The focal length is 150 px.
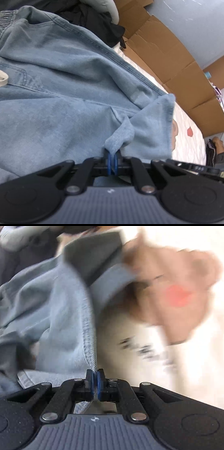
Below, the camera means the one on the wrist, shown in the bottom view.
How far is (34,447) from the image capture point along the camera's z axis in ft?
0.120

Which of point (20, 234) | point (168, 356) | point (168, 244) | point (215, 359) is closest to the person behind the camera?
point (215, 359)

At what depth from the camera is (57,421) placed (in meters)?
0.052

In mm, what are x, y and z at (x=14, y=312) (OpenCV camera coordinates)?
(-286, -76, 371)

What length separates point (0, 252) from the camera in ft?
1.302

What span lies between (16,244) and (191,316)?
1.879 feet

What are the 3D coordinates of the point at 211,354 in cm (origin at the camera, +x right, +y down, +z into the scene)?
(10.8, 1.7, 13.5)

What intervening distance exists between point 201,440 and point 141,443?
0.079ft

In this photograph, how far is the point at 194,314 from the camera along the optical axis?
159 millimetres

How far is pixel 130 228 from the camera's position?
0.278m

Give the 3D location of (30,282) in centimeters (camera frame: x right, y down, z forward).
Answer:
(-19.5, -13.6, 31.0)

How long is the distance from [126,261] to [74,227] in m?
0.315

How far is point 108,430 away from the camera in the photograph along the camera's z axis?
0.166ft

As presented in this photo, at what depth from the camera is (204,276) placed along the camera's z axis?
16.5cm

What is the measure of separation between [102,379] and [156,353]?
0.089m

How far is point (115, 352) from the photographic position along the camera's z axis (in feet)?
0.645

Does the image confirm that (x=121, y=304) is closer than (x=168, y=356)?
No

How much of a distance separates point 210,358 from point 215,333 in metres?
0.029

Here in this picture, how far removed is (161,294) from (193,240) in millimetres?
132

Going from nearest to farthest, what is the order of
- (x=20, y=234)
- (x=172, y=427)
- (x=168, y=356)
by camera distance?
(x=172, y=427) < (x=168, y=356) < (x=20, y=234)

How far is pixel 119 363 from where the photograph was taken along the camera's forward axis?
7.43 inches

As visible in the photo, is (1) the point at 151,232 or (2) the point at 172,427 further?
(1) the point at 151,232

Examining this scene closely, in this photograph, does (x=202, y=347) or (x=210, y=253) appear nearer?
(x=202, y=347)
